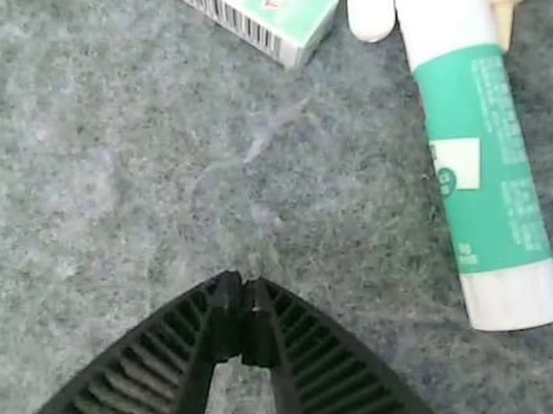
Prompt: camera to the green-and-white glue stick near (483, 175) distance pls
Response: Looks like 0.119 meters.

Prompt: How far away from the viewer does the spot at pixel (280, 144) sit?
Response: 0.142 meters.

Prompt: Camera-to-spot at pixel (360, 29) range?
Response: I'd estimate 0.138 meters.

Prompt: distance from camera to the spot at pixel (486, 237)?
Response: Roughly 0.122 meters from the viewpoint.

Prompt: Straight-line distance, the spot at pixel (280, 144) to the green-and-white glue stick near (483, 175)?
Response: About 0.050 meters.

Prompt: how about the spot at pixel (242, 342), is it farther than 0.2 meters from the camera
Answer yes or no.
Response: no

Prompt: Can you estimate how far the spot at pixel (345, 287) is from the spot at pixel (242, 342)?
Response: Around 0.030 meters.

